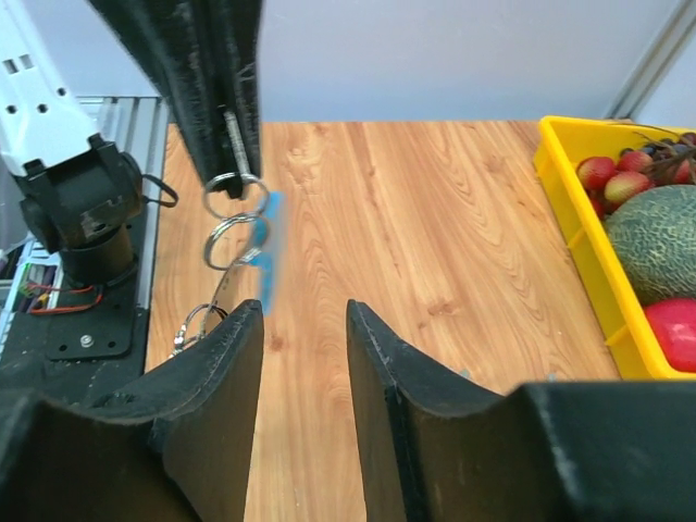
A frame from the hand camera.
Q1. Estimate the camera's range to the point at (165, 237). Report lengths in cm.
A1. around 48.5 centimetres

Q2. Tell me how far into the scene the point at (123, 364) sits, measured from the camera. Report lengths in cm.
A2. around 38.7 centimetres

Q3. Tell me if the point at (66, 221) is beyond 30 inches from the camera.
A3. nope

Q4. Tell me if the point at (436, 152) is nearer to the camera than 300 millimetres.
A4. nope

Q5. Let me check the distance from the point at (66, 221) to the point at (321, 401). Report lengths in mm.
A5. around 246 millimetres

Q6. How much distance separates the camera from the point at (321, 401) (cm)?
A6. around 39.7 centimetres

